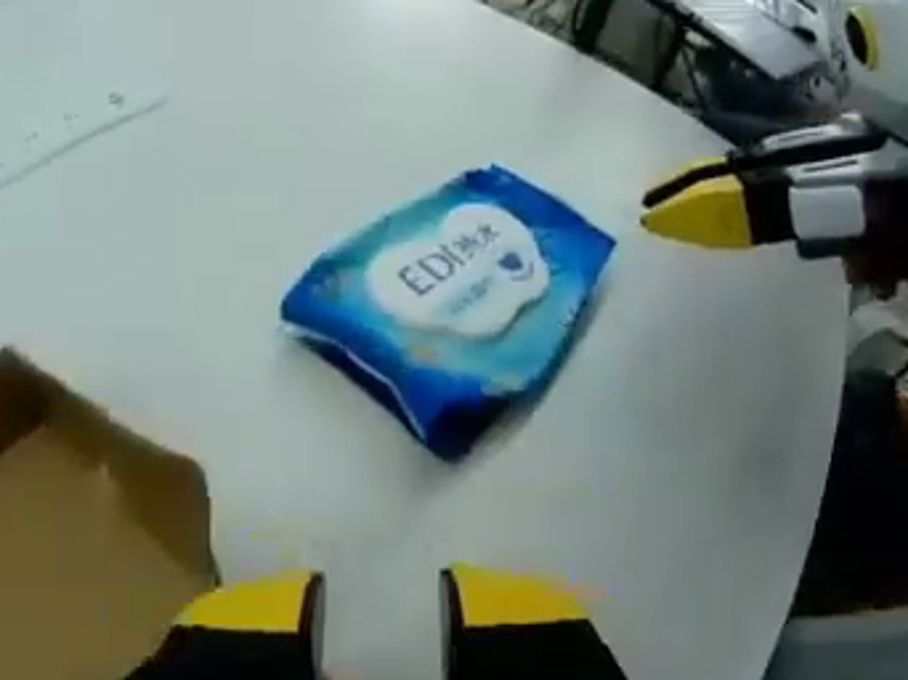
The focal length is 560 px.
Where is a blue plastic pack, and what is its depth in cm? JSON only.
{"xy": [450, 306], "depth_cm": 27.2}
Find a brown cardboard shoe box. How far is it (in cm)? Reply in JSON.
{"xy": [19, 545], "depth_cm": 18.6}
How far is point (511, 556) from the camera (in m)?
0.237
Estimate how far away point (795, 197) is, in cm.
17.2
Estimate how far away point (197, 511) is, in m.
0.131
